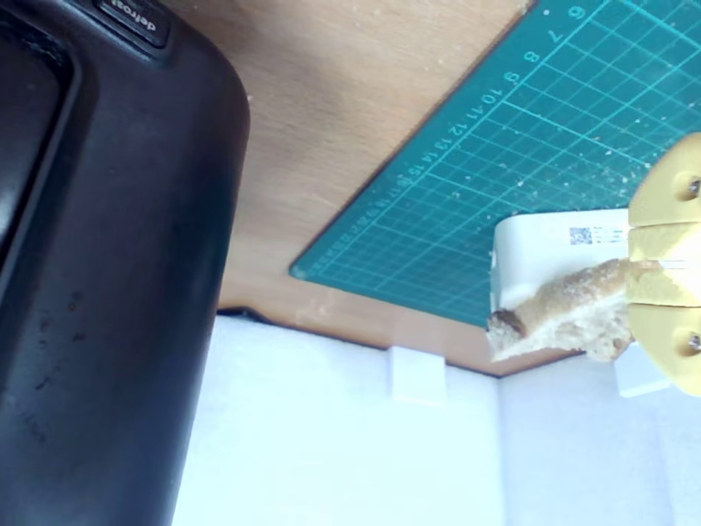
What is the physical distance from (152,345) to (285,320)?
1.400 feet

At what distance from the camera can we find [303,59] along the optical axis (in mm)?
283

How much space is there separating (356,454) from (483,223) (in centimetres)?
31.7

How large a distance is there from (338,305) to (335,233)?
0.148 m

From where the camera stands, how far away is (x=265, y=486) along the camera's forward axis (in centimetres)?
53.1

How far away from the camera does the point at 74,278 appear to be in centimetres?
15.8

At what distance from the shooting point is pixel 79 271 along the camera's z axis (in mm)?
160

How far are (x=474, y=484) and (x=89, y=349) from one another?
0.585 meters

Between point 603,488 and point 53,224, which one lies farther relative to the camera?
point 603,488

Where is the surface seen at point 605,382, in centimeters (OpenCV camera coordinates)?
(27.0, 12.7, 58.6)

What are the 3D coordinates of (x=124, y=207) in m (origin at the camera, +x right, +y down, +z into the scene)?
(-0.075, -0.018, 0.177)

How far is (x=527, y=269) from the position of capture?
1.211ft

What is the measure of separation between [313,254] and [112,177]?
0.287 metres

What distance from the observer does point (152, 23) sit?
20.8 cm

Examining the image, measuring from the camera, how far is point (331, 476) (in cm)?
56.6

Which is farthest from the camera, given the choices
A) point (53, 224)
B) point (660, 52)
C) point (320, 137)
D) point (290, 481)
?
point (290, 481)

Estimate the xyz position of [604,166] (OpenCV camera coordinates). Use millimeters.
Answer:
(155, -59, 341)

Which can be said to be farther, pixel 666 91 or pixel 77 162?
pixel 666 91

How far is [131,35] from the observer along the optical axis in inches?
7.82

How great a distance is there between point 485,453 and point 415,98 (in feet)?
1.657

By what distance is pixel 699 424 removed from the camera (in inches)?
19.16

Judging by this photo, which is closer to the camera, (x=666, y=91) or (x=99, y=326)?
(x=99, y=326)

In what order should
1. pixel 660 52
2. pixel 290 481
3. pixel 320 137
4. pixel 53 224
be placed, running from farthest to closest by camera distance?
pixel 290 481 > pixel 320 137 > pixel 660 52 > pixel 53 224
